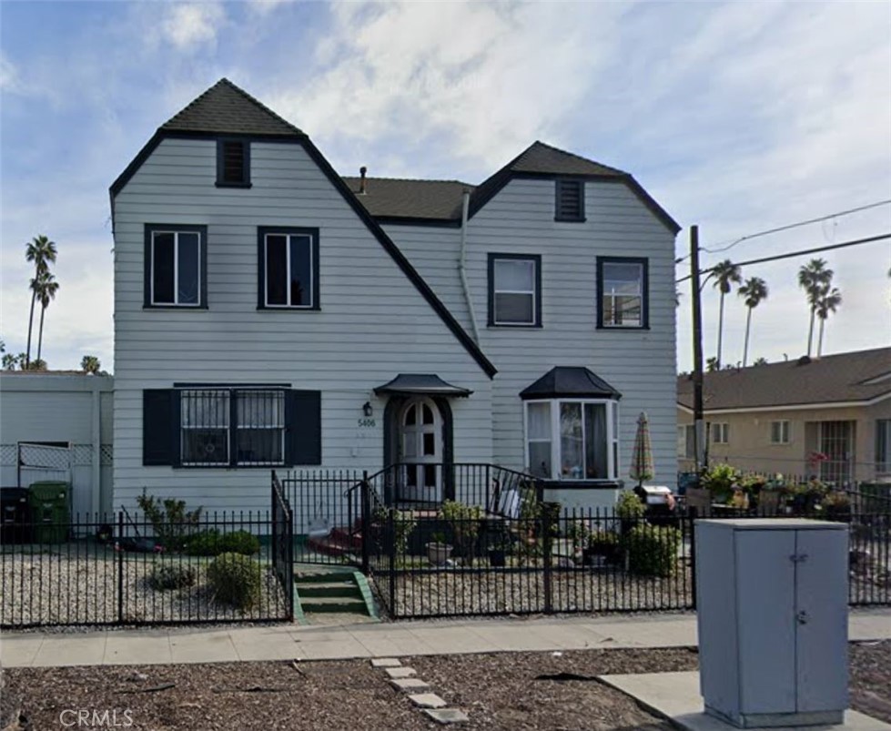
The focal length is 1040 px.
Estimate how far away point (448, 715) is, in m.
7.865
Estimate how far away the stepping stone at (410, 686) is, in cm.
889.8
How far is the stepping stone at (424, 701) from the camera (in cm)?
832.8
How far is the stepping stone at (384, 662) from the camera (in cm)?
975.8
